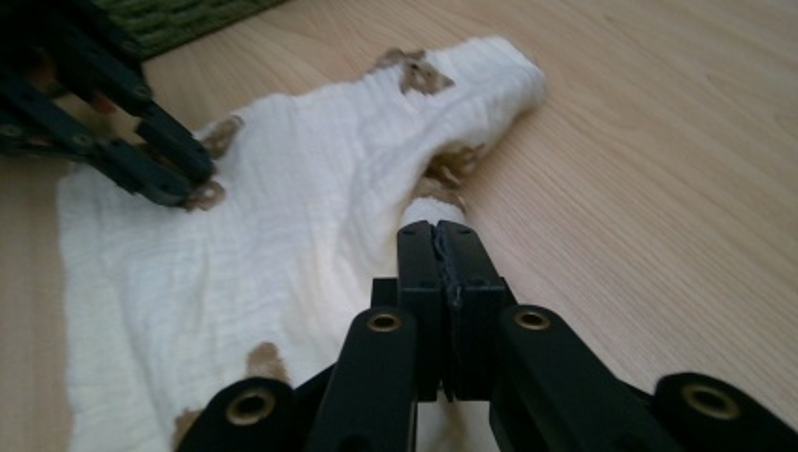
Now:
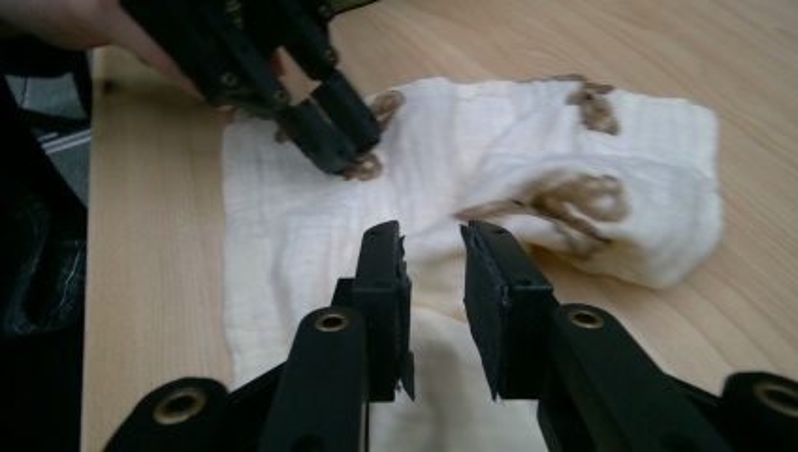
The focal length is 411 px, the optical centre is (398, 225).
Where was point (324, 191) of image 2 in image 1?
[166, 227]
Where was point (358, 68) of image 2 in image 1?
[200, 93]
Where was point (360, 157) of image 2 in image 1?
[199, 186]
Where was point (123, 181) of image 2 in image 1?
out of view
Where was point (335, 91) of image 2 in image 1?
[154, 125]
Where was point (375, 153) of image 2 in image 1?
[215, 180]
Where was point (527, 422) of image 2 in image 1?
hidden
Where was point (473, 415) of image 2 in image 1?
hidden
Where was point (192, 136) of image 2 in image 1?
[30, 193]
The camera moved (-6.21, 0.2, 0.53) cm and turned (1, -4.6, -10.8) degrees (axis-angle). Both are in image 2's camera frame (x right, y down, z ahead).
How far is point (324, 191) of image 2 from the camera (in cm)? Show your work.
Same point in image 1: (166, 227)
Lens distortion: small
Corrected for the turn = (166, 227) rotated by (-1, 4.6, 10.8) degrees = (211, 195)
Shift in x = 211 - 324 = -113 px
Pixels from centre = 211 - 398 = -187 px
Depth = (focal length * move right - pixels from centre * move ahead) / shift = (411 * (-6.21) - (-187) * 0.53) / (-113) = (-2552.31 - (-99.11)) / (-113) = -2453.2 / (-113) = 21.7 cm
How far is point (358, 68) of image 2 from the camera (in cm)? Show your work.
Same point in image 1: (200, 93)
Lens distortion: small
Corrected for the turn = (200, 93) rotated by (-1, 4.6, 10.8) degrees = (266, 75)
Shift in x = 266 - 358 = -92 px
Pixels from centre = 266 - 398 = -132 px
Depth = (focal length * move right - pixels from centre * move ahead) / shift = (411 * (-6.21) - (-132) * 0.53) / (-92) = (-2552.31 - (-69.96)) / (-92) = -2482.35 / (-92) = 27.0 cm
